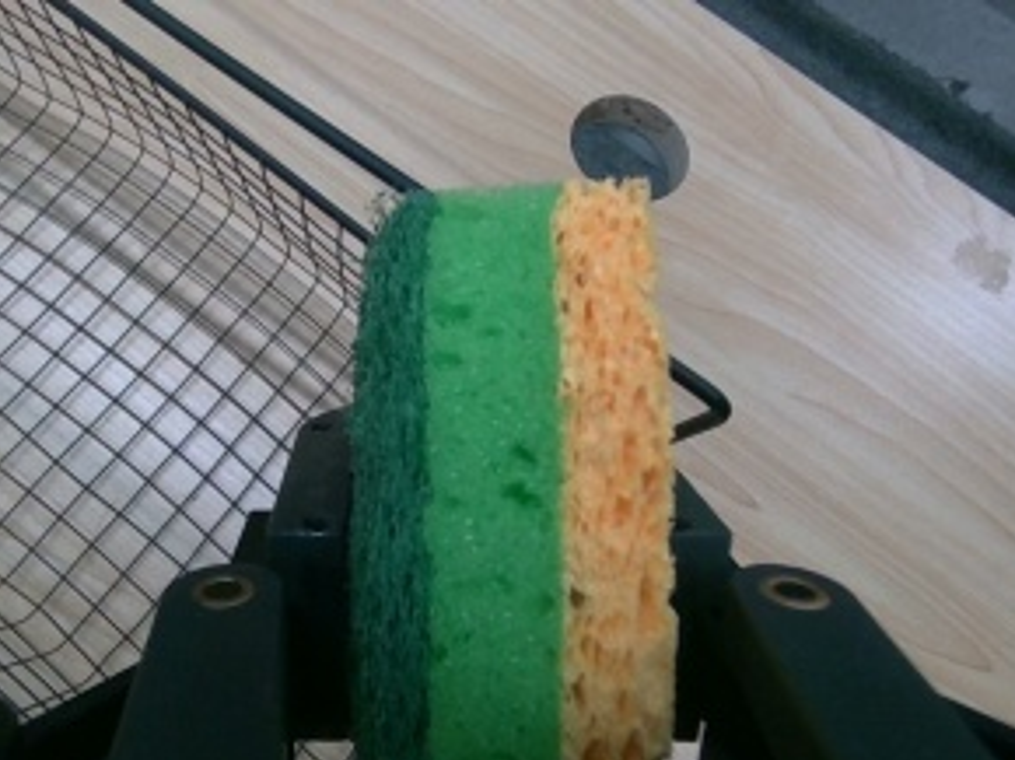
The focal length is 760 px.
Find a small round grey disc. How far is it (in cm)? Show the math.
Location: (628, 141)
Edge pixels: (576, 126), (686, 161)
Span in the image = √((686 − 576)² + (161 − 126)²) = 115 px
Real span ≈ 4.6 cm
Distance = focal length × real span ÷ span in the image = 760 × 4.6 ÷ 115 = 30.4 cm
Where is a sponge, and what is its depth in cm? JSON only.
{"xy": [512, 509], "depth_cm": 6.7}
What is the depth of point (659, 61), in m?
0.314
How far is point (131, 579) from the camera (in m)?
0.235
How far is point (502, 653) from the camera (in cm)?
6.5
